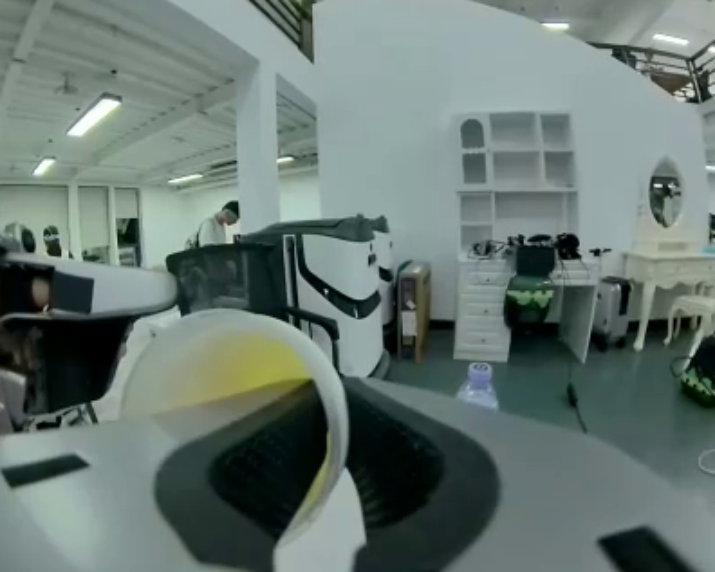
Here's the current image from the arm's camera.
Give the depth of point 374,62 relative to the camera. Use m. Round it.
2.0 meters.
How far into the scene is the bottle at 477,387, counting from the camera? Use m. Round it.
0.4 meters.
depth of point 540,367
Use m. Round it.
1.7 meters.
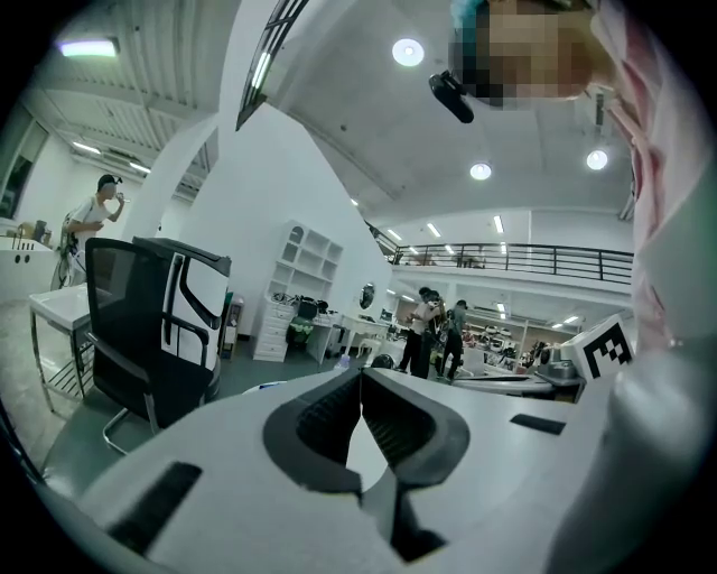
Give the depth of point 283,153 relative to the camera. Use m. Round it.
2.1 meters.
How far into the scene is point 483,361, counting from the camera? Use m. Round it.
2.2 meters.
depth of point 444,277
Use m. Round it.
4.6 meters.
